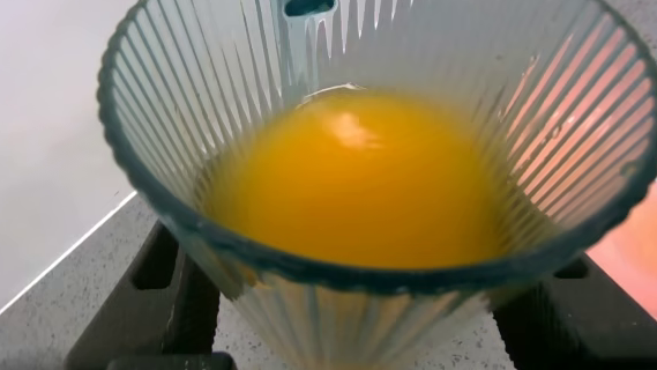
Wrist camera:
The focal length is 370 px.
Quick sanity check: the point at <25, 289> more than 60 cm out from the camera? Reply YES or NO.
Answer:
NO
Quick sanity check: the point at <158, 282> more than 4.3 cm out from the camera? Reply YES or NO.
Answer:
YES
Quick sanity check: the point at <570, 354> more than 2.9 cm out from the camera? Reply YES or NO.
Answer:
YES
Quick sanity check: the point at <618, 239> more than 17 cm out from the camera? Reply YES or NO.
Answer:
YES
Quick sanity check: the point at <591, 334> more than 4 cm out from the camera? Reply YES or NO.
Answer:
YES
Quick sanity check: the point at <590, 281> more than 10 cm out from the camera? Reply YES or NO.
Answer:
NO
